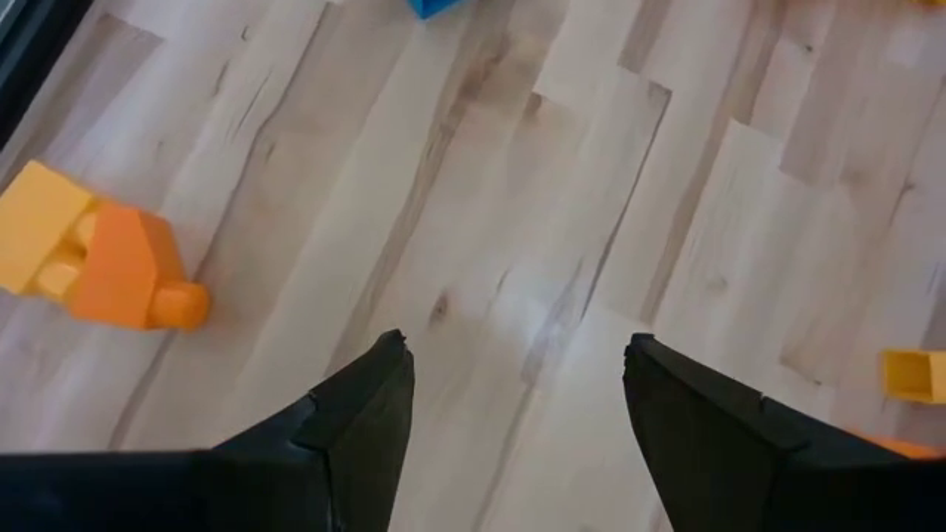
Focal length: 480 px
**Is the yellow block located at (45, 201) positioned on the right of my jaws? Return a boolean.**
false

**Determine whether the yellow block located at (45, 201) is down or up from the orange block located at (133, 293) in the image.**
up

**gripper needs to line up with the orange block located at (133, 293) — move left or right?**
left

